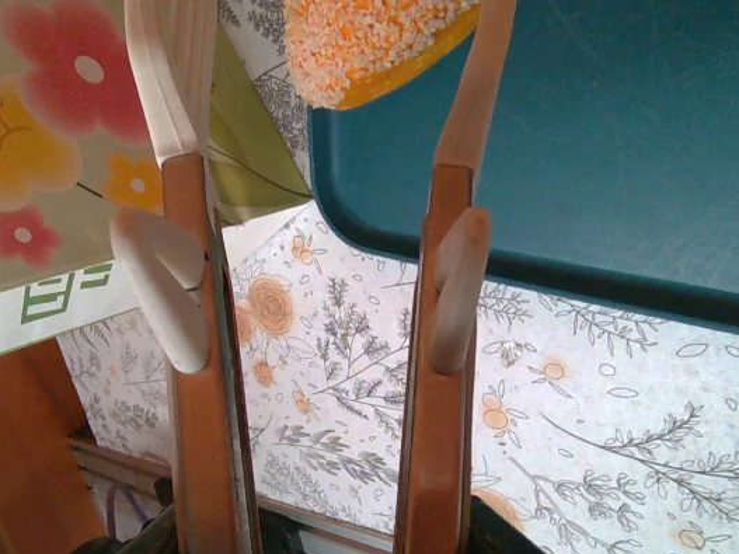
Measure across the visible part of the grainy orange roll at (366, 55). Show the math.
Physical size ~ 5.9 cm
Edge pixels: (286, 55), (445, 55)
Size in the image = 445 - 286 = 159 px
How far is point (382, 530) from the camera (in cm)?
36.2
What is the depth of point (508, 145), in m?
0.213
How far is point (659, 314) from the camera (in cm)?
19.3
